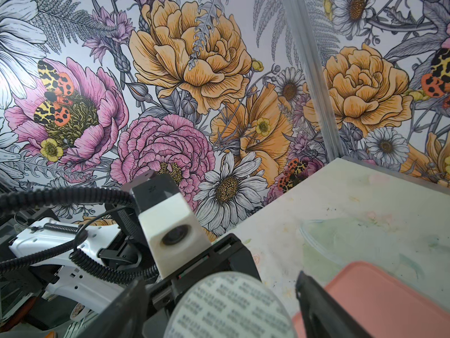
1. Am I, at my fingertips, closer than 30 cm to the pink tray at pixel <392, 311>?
no
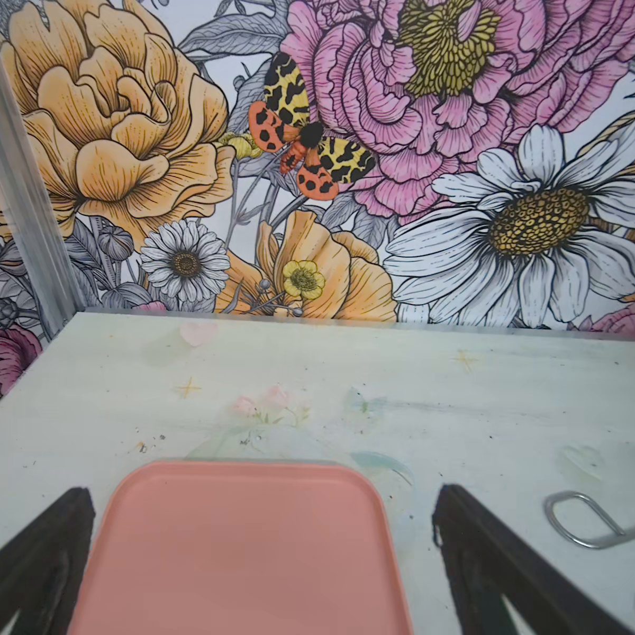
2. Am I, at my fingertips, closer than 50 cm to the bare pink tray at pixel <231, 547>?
yes
